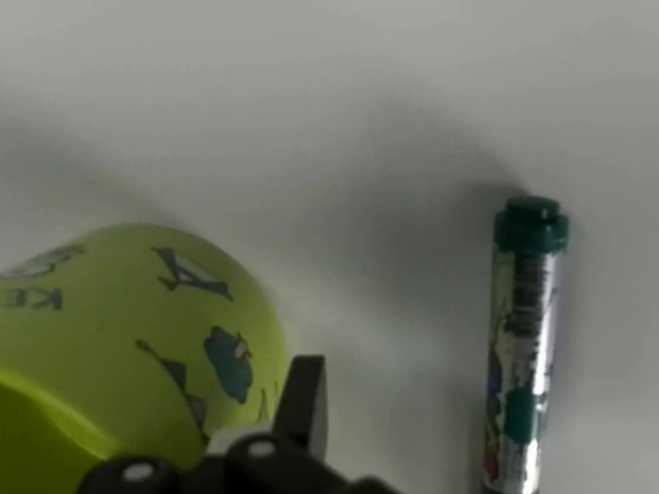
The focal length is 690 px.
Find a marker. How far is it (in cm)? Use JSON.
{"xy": [522, 362], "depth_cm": 19.2}
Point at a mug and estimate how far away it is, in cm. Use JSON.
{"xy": [91, 332], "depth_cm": 14.0}
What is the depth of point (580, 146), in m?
0.18
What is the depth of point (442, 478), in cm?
22.4
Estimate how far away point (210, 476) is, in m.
0.12
